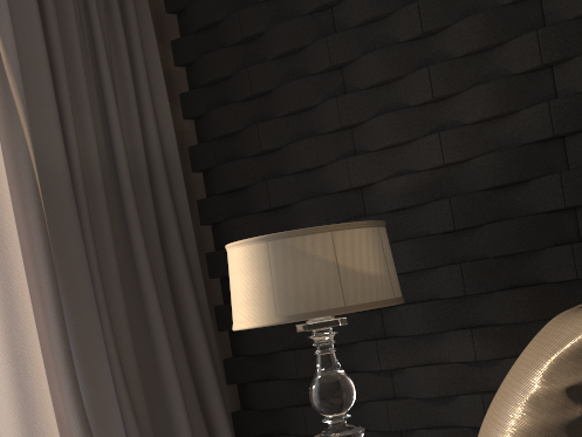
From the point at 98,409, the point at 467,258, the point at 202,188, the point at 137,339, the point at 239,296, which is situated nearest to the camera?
the point at 239,296

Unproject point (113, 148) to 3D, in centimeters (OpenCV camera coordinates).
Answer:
(-61, -24, 383)

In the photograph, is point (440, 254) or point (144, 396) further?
point (144, 396)

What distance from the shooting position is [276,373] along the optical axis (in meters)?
3.73

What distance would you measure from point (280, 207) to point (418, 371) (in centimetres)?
84

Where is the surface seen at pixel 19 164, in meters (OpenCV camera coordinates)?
(-0.84, -0.17, 3.49)

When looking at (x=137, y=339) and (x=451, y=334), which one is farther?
(x=137, y=339)

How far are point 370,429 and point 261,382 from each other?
523 millimetres

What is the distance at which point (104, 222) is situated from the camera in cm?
373

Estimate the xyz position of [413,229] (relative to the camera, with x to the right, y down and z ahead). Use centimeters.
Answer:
(38, 3, 322)

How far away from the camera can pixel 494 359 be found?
298cm

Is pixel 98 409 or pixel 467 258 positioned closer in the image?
pixel 467 258

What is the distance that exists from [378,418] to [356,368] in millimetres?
191

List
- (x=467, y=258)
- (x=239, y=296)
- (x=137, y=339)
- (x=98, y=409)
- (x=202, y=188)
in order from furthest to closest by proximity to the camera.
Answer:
(x=202, y=188) > (x=137, y=339) > (x=98, y=409) > (x=467, y=258) > (x=239, y=296)

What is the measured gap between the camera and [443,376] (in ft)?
10.2

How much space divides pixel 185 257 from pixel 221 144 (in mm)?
436

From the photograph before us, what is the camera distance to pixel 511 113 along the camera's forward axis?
2.91 metres

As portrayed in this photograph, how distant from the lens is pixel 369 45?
10.8 feet

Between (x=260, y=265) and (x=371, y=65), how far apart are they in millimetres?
908

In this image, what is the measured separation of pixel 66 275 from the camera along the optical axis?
3572mm

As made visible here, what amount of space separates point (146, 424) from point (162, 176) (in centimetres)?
91

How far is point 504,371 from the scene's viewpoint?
9.76 ft

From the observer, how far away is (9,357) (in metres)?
3.38
